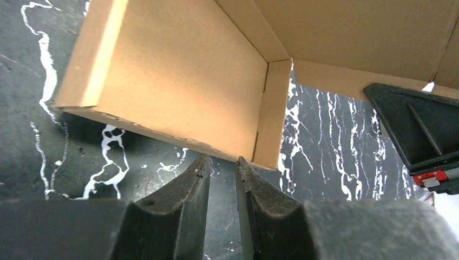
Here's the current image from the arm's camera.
1. How far is the box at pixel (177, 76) from the end effector fingertips in centimeters? Just the number.
7.8
